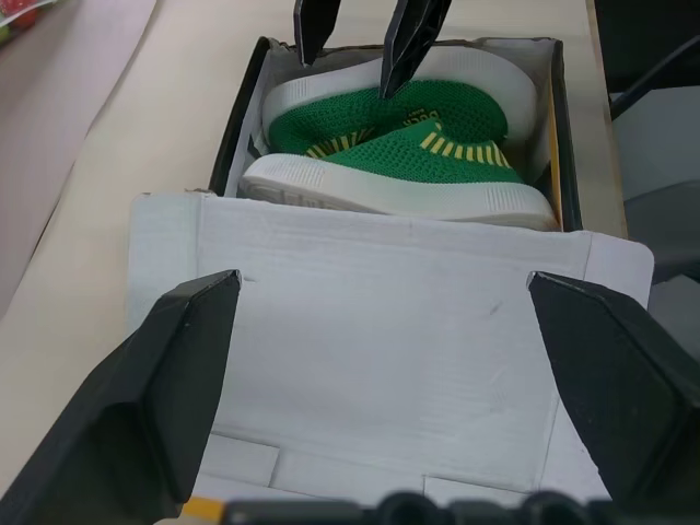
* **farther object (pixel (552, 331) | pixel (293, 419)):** pixel (293, 419)
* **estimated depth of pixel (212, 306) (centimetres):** 8.4
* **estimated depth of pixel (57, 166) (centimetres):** 29.4
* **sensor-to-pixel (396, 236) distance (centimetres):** 18.0
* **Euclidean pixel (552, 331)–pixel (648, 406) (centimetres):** 3.0
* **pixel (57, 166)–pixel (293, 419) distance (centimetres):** 24.2
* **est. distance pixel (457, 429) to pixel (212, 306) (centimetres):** 14.0
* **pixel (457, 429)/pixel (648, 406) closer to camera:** pixel (648, 406)
